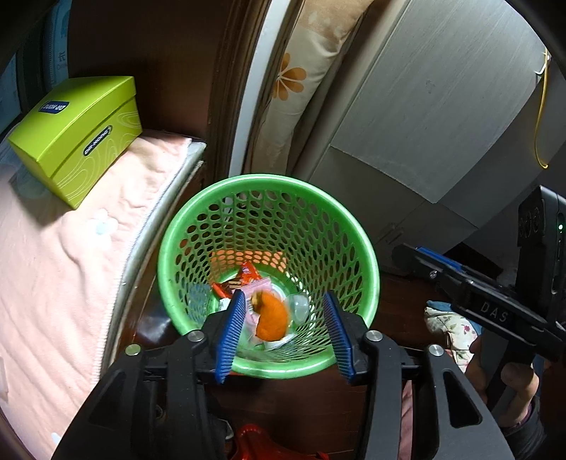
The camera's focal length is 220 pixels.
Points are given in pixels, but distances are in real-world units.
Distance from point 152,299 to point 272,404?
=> Approx. 0.600 metres.
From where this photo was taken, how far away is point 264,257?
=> Approx. 0.458 metres.
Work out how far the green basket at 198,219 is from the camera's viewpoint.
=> Approx. 0.279 metres.
